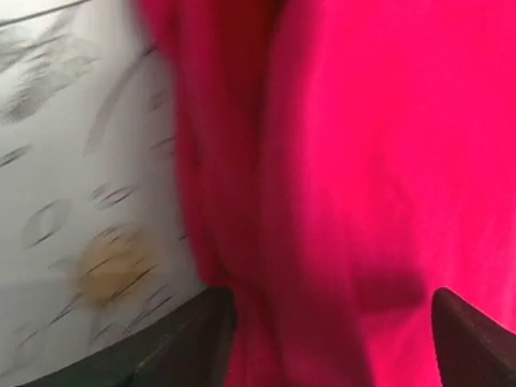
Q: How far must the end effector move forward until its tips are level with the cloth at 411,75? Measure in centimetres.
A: 2.5
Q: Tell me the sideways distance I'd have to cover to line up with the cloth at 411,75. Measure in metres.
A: 0.020 to the right
